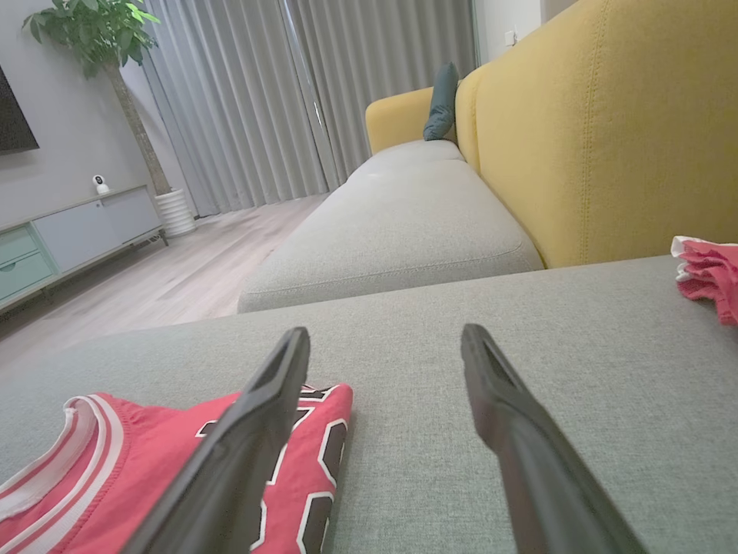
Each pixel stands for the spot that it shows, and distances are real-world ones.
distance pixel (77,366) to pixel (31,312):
241 cm.
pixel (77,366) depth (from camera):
47 cm.
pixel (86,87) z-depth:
297 cm.
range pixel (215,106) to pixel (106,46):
100 cm.
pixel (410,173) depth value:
137 cm.
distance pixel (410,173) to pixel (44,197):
250 cm.
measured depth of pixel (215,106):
381 cm.
